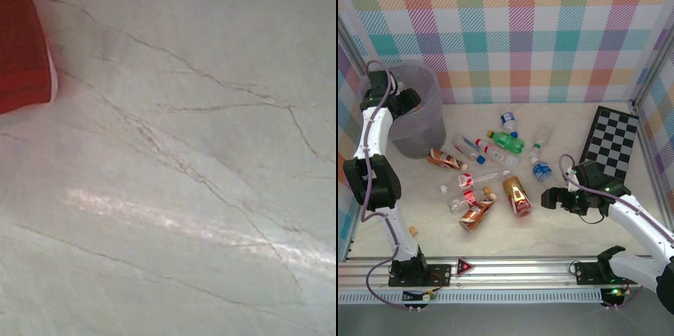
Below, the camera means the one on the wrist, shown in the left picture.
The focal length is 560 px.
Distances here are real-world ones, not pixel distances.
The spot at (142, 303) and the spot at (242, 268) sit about 43mm from each other.
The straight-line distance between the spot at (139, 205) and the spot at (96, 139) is 29mm.
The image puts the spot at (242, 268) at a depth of 197mm.
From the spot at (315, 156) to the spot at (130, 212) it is 68mm.
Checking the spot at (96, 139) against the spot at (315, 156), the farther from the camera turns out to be the spot at (96, 139).
